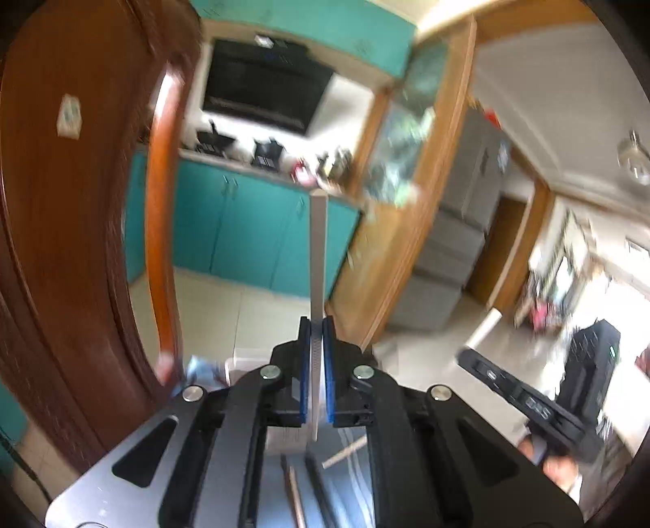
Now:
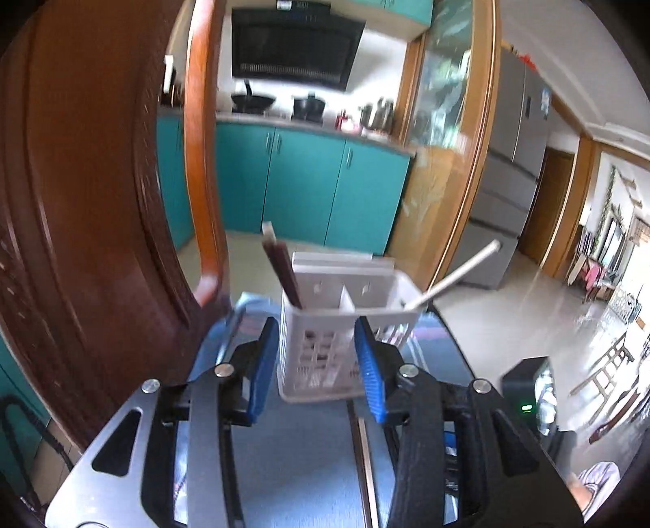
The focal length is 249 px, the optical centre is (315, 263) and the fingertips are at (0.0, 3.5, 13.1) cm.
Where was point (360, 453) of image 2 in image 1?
[290, 495]
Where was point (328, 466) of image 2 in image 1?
[267, 499]
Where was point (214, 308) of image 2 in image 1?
[170, 379]
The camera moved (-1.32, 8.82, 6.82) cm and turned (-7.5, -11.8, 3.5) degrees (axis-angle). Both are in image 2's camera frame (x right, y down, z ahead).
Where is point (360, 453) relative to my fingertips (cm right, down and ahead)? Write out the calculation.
Same point in image 1: (290, 495)
Lens distortion: too large to triangulate
Depth ≈ 22.4 cm
Right of the camera ≈ 5.2 cm
Down from the camera ≈ 22.0 cm
From the fingertips = (right, down, depth) - fingertips = (5.2, 22.0, 22.4) - (0.0, 3.5, 13.1) = (5.2, 18.5, 9.3) cm
Between the fingers? no
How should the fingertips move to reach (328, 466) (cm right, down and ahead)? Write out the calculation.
Same point in image 1: (267, 499)
Lens distortion: too large to triangulate
Depth ≈ 20.7 cm
Right of the camera ≈ 1.5 cm
Down from the camera ≈ 22.2 cm
From the fingertips = (right, down, depth) - fingertips = (1.5, 22.2, 20.7) - (0.0, 3.5, 13.1) = (1.5, 18.7, 7.6) cm
Between the fingers? no
